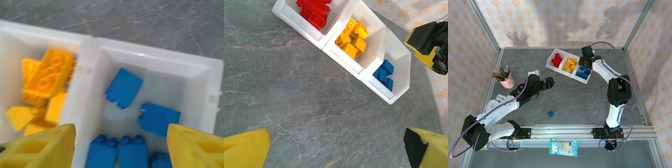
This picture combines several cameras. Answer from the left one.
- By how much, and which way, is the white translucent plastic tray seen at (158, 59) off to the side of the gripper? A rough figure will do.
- right 3 centimeters
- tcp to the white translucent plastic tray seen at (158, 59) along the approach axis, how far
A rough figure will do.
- around 7 centimeters
